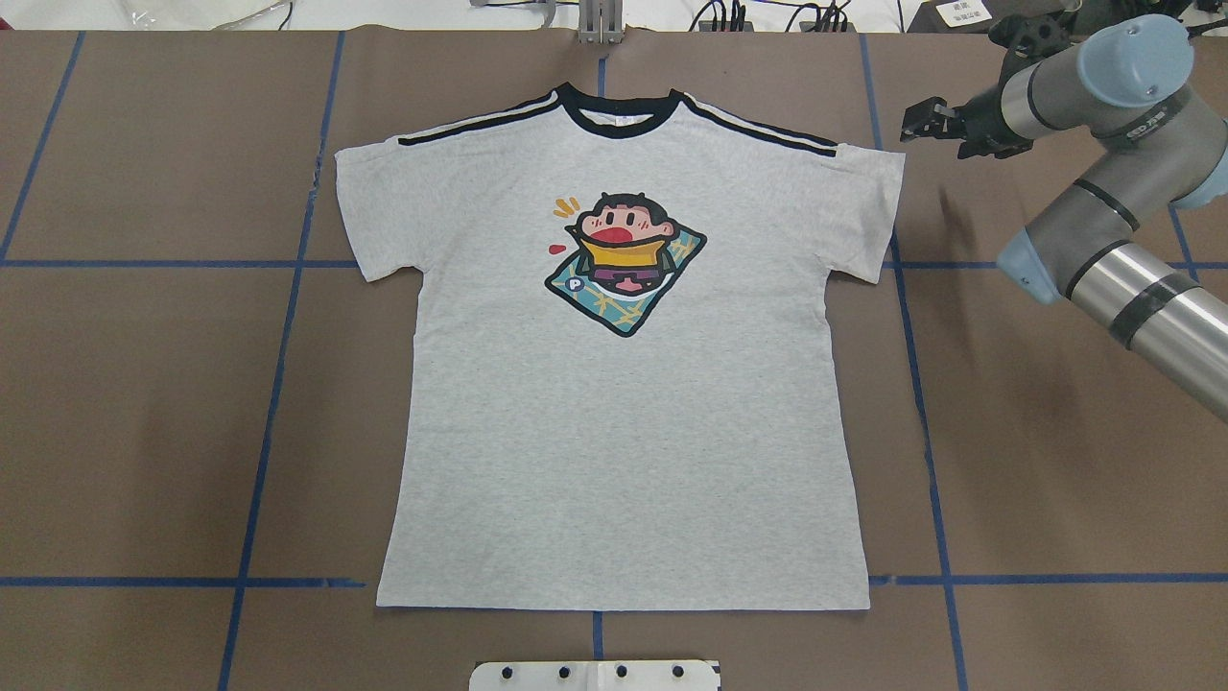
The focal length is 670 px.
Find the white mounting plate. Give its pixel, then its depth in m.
(540, 675), 0.708 m
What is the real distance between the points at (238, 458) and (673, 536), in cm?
52.6
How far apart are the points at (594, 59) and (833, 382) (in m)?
0.600
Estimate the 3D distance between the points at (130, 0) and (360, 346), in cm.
87.4
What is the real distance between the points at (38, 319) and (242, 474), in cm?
35.6
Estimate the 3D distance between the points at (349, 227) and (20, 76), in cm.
57.6
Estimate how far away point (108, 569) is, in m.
0.756
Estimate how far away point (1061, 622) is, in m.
0.750
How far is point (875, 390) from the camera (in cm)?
84.3
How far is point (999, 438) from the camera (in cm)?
82.2
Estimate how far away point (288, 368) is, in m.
0.845
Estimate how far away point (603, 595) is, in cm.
75.0
